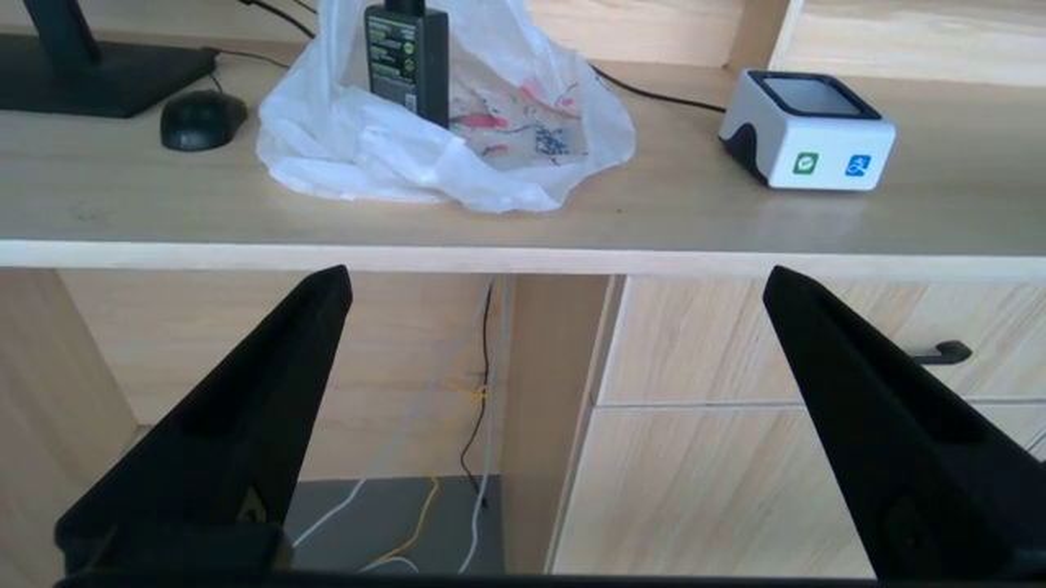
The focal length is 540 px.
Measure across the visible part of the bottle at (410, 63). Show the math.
Actual size ≈ 6.8 cm
Endpoints: (368, 63), (448, 63)
Size in pixels = 448 - 368 = 80 px
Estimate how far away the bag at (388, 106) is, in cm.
44.8
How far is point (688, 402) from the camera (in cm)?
45.0
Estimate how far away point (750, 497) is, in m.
0.55
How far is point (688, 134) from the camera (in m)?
0.54
